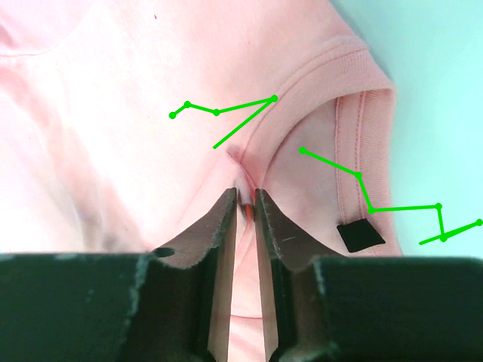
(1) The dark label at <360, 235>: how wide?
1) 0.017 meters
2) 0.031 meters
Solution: 1
